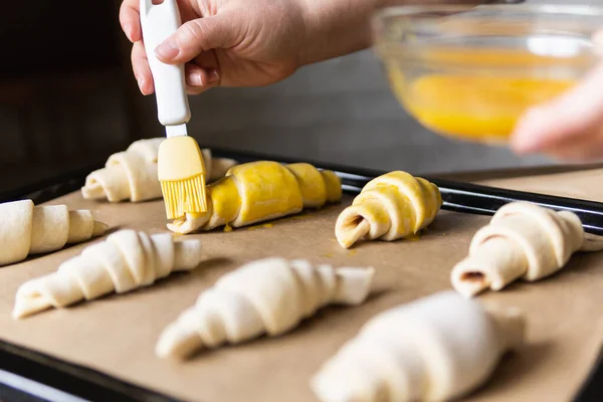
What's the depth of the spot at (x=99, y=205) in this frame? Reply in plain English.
30.4 inches from the camera.
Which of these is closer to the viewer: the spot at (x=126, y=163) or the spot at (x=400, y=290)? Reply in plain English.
Looks like the spot at (x=400, y=290).
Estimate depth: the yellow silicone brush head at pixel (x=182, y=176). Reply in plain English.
Maybe 27.2 inches.
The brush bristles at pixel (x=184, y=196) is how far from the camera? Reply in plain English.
Somewhere near 27.4 inches.
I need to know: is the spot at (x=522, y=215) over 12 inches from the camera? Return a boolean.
True
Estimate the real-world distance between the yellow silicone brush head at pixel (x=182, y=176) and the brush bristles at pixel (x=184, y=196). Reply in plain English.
I get 0.5 inches.
